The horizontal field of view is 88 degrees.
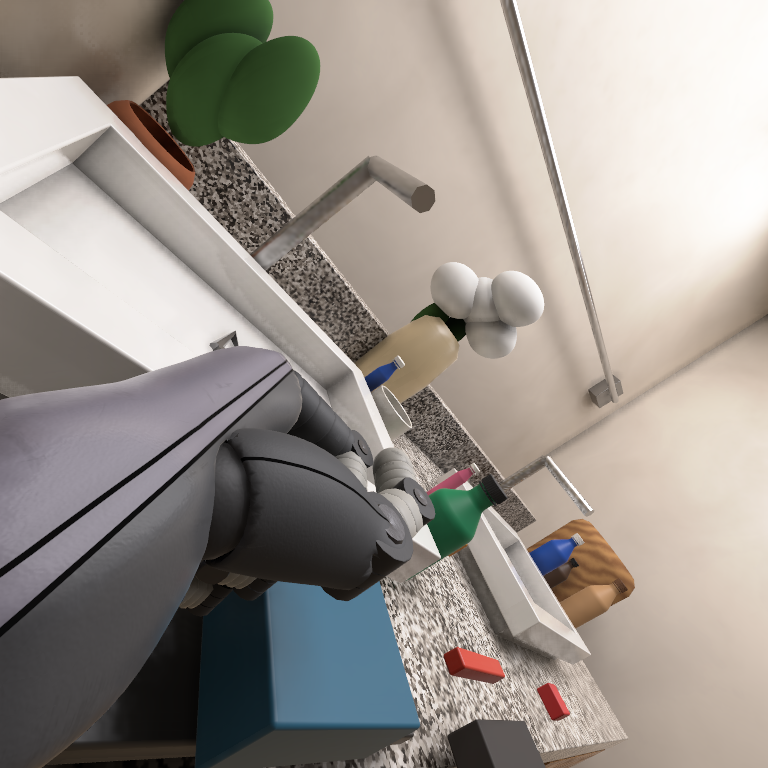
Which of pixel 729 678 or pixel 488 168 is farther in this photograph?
pixel 729 678

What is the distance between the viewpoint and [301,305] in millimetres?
743

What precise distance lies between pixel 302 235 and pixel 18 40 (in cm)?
29.3

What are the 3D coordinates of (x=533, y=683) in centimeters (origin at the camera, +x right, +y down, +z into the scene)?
(25.5, 51.0, 67.1)

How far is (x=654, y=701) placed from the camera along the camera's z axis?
1.29 m

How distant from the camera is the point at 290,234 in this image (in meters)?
0.48

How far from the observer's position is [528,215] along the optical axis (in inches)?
45.08

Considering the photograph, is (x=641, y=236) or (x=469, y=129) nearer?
(x=469, y=129)

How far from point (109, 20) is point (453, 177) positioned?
80.7 centimetres

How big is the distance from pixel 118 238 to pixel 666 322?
1893 millimetres

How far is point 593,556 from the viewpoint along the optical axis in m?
1.22

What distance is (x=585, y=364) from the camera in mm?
1628

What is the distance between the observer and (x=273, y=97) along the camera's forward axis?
392mm

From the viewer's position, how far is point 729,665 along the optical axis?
125.3 centimetres

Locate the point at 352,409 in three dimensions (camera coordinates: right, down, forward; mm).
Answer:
(-42, 34, 519)

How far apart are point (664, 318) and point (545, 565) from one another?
1155mm

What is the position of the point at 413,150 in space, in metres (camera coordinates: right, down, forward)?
(0.071, -0.565, 0.952)

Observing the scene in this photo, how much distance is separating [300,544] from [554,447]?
6.799ft

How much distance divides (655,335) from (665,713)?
133.9 centimetres

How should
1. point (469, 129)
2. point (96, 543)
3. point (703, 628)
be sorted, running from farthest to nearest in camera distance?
1. point (703, 628)
2. point (469, 129)
3. point (96, 543)

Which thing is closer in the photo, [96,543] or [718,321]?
[96,543]

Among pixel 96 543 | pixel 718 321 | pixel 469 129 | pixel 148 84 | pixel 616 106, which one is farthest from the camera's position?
pixel 718 321

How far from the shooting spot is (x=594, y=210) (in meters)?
1.20
